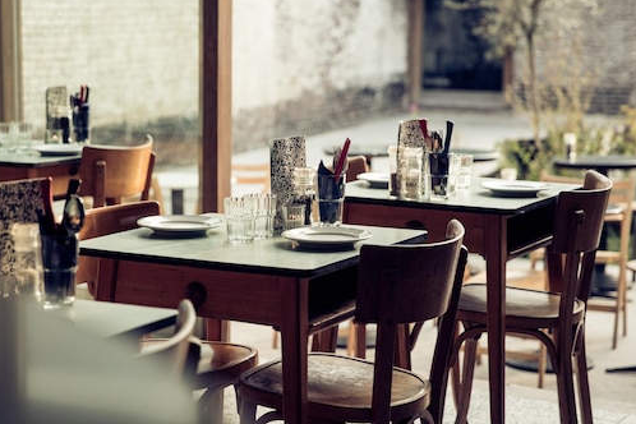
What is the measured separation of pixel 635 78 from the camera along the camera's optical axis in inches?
607

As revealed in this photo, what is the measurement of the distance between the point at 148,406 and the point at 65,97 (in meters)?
4.95

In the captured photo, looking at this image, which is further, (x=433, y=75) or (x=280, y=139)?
(x=433, y=75)

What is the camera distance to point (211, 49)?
211 inches

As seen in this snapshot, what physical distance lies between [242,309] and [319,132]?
12.5 metres

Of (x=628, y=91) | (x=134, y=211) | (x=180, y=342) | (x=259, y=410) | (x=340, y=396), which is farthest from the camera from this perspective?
(x=628, y=91)

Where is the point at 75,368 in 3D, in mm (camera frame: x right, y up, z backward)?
(-163, -105, -806)

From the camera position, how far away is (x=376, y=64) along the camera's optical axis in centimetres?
1667

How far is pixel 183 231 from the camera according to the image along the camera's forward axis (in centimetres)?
317

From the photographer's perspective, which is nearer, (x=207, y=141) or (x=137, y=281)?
(x=137, y=281)

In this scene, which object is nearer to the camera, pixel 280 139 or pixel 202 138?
pixel 280 139

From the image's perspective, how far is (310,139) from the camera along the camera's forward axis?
15.0 meters

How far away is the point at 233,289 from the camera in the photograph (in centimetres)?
281

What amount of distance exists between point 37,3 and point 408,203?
2870 mm

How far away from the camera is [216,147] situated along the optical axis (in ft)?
17.7

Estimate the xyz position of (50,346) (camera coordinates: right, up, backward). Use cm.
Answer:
(-18, -9, -81)

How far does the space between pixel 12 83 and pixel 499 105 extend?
11.7 meters

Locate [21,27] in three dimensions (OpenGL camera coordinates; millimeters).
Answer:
(-1485, 923, -5980)

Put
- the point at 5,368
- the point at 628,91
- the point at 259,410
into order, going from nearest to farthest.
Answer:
the point at 5,368, the point at 259,410, the point at 628,91

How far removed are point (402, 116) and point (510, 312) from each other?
13.7 m

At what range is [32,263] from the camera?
7.97ft

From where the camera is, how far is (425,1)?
17392 mm

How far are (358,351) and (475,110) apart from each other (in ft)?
43.5
